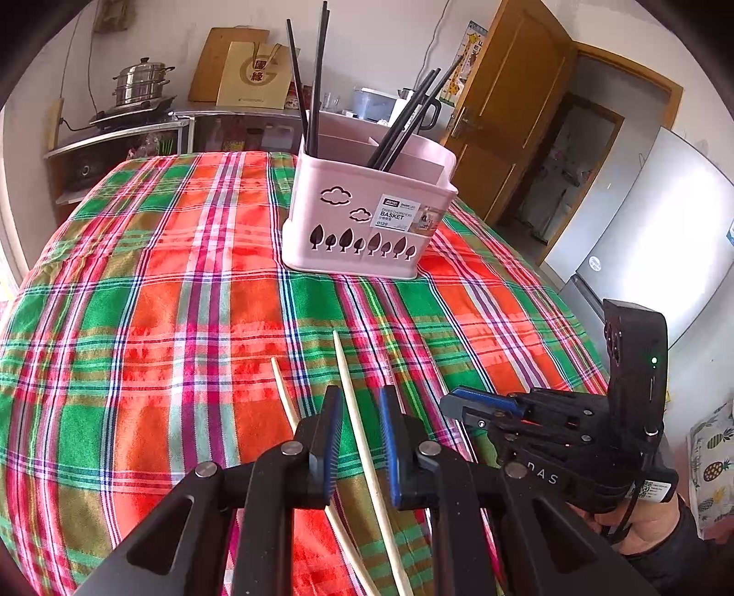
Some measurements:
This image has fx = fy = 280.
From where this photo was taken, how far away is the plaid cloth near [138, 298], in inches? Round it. 7 in
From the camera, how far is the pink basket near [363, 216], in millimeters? 237 mm
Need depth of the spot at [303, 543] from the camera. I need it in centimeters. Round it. 11 cm
